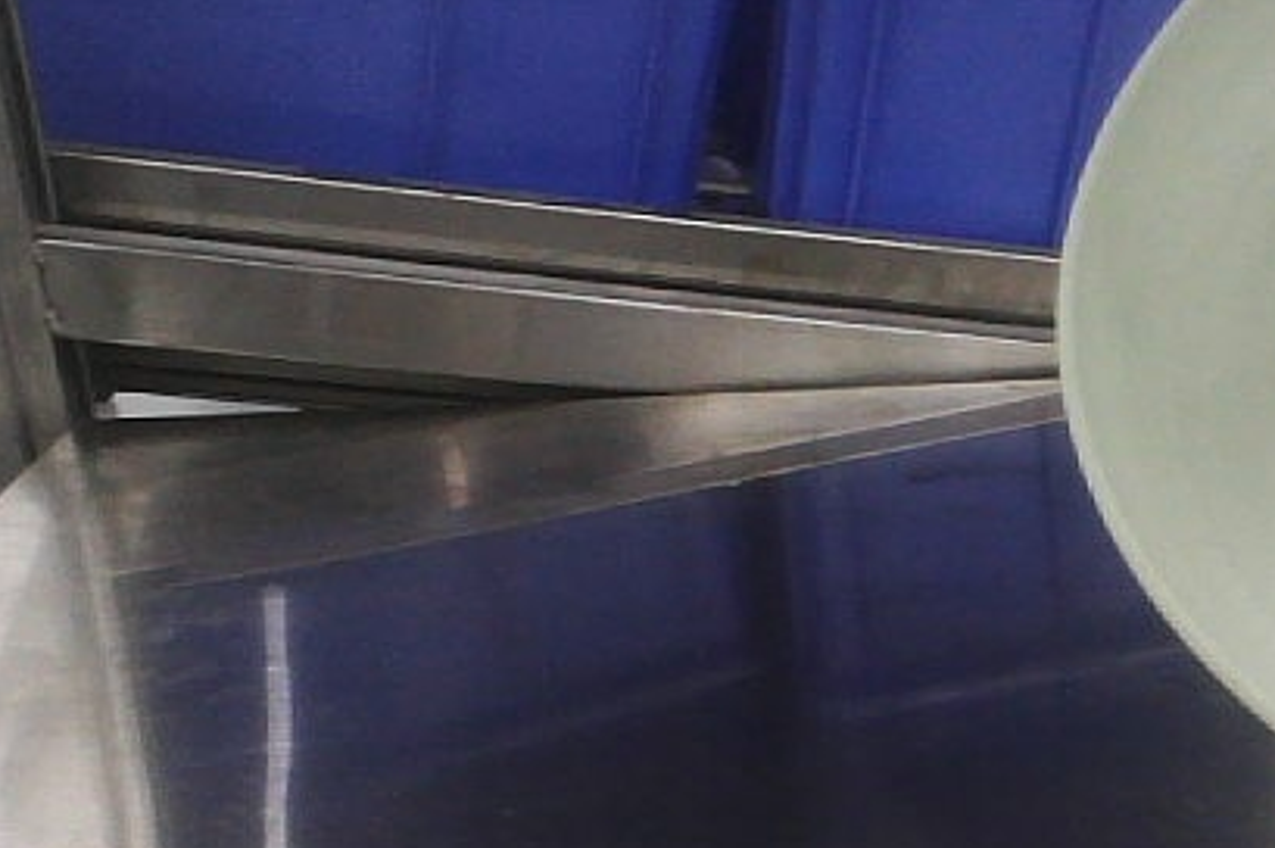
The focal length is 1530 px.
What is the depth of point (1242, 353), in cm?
27.4
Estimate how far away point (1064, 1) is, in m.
0.685
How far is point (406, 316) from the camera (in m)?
0.629
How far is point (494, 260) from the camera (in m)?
0.671
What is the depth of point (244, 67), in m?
0.700
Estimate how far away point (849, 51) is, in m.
0.685
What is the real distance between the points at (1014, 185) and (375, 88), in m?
0.302
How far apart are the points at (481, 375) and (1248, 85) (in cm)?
40.7
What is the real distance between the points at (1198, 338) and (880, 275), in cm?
42.5
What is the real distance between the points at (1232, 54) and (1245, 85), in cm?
0.6
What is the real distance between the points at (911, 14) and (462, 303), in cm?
23.9
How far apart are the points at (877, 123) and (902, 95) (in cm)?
1.7
